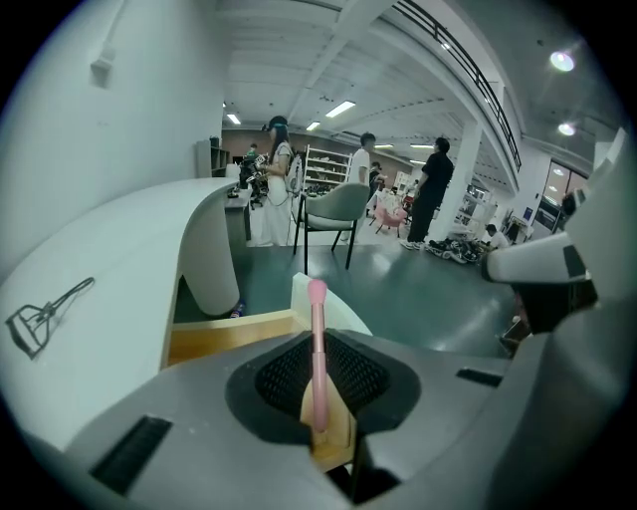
The estimated depth of the point at (388, 261) from the camera is 1.71 m.
The camera is separated from the point at (389, 154) by 4.74 m.
The z-distance from the camera to the point at (253, 294) is 1.03 m.
In this image, the depth of the point at (309, 167) is roughly 5.15 m.
The depth of the point at (256, 209) is 3.36 m.
The point at (445, 238) has a depth from the camera of 2.44 m.
The picture puts the point at (206, 265) at a depth of 0.64 m.
